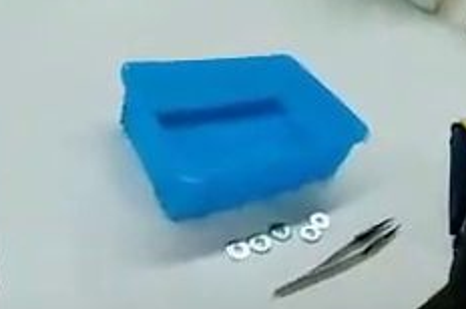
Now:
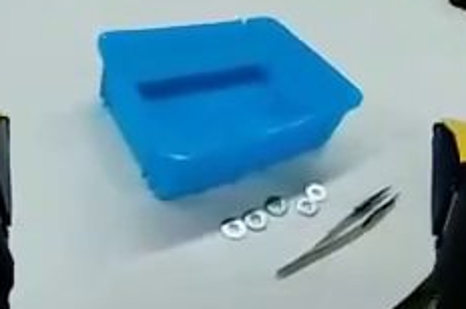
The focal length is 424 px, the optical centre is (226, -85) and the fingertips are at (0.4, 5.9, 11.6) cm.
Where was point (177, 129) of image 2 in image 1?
[192, 155]
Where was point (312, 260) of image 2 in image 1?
[312, 282]
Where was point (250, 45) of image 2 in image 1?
[265, 79]
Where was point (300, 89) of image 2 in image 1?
[310, 123]
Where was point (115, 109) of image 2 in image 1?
[134, 135]
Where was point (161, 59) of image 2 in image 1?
[181, 90]
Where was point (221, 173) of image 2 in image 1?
[230, 198]
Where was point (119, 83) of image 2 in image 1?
[139, 111]
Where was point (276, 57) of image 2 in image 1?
[289, 92]
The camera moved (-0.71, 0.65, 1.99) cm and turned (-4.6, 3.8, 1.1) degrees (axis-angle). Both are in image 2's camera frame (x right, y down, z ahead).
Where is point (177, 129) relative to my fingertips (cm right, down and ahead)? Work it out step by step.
Match in image 1: (192, 155)
Lens distortion: too large to triangulate
Estimated depth ≈ 27.2 cm
Right of the camera ≈ -3.4 cm
Down from the camera ≈ 15.2 cm
From the fingertips = (right, down, depth) − fingertips = (-3.4, 15.2, 27.2) − (0.4, 5.9, 11.6) = (-3.8, 9.3, 15.6) cm
Would the fingertips close on that exact spot? no
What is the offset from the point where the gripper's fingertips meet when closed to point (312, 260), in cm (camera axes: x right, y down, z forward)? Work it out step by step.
Match in image 1: (312, 282)
Lens distortion: too large to triangulate
Estimated depth ≈ 18.8 cm
Right of the camera ≈ 5.2 cm
Down from the camera ≈ 20.7 cm
From the fingertips = (right, down, depth) − fingertips = (5.2, 20.7, 18.8) − (0.4, 5.9, 11.6) = (4.8, 14.8, 7.2) cm
Would the fingertips close on that exact spot? no
